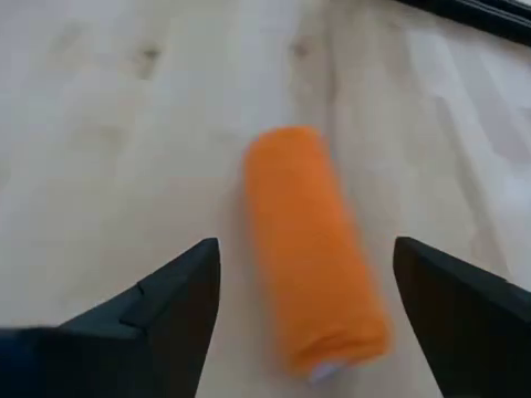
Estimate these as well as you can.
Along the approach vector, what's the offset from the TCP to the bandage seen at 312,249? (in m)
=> 0.030
